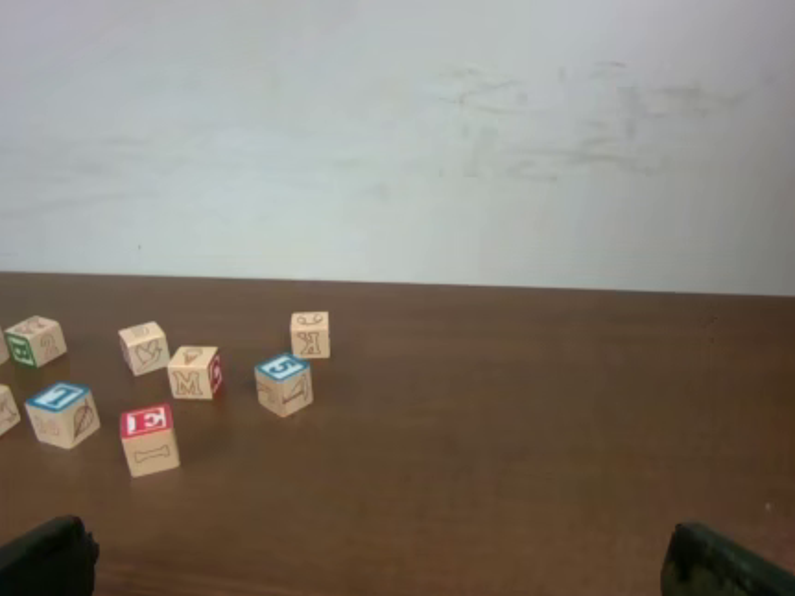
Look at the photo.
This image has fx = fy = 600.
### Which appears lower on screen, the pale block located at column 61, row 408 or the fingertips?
the fingertips

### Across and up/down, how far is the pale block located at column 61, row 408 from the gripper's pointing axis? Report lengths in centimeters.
20.7 cm to the left, then 13.8 cm down

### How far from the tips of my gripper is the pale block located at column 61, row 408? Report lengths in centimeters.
36.0 cm

